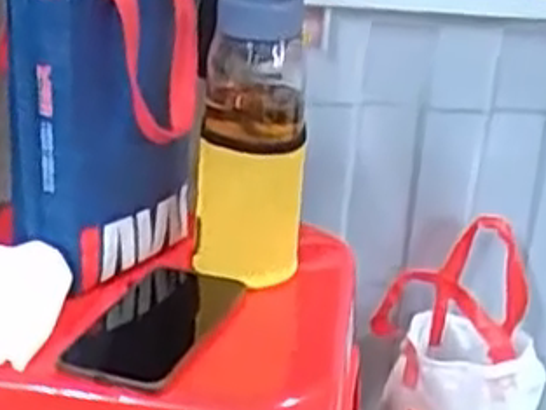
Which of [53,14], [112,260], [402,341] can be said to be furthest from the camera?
[402,341]

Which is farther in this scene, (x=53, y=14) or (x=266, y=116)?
(x=266, y=116)

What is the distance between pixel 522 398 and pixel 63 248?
1.670 ft

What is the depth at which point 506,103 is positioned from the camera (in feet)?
3.625

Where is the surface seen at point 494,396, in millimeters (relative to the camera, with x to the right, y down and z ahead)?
(212, 183, 996)

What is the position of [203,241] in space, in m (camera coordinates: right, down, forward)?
(-0.052, 0.027, 0.777)

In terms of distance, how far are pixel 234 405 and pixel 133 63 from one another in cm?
22.6

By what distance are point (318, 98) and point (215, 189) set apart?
42.3cm

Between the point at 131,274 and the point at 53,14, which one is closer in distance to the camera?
the point at 53,14

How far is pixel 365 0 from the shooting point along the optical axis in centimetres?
107.3

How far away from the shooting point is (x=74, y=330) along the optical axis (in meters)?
0.709

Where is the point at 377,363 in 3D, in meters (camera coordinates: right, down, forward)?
(0.108, 0.164, 1.072)

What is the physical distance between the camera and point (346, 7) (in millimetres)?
1087

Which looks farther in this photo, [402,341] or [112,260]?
[402,341]

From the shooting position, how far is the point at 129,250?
2.493 ft

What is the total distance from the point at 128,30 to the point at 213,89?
123 mm

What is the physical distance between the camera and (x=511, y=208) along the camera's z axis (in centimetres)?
123.3

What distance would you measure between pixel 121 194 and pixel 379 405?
0.463 metres

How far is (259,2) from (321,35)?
0.409 metres

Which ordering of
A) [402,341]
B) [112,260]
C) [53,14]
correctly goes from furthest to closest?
[402,341] → [112,260] → [53,14]

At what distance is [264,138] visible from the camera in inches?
28.80

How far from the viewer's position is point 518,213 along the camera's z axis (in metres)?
1.238

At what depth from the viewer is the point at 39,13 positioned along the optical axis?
26.67 inches
